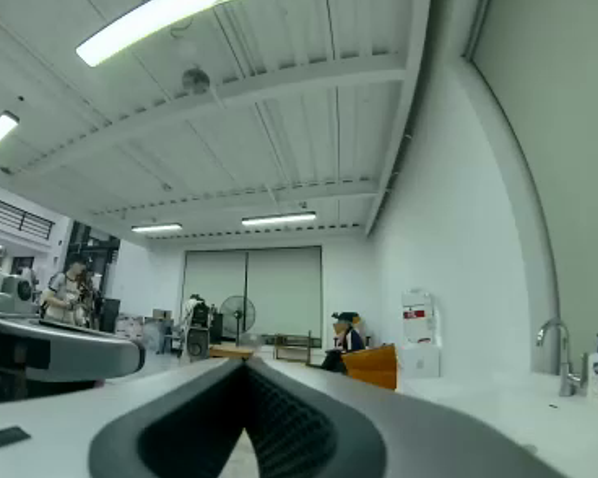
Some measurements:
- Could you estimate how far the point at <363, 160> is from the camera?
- About 2.95 m.
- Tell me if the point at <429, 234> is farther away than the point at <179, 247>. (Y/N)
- N.
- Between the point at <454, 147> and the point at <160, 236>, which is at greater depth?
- The point at <160, 236>.
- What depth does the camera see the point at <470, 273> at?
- About 1.39 m.
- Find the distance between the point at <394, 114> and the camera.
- About 2.22 m.
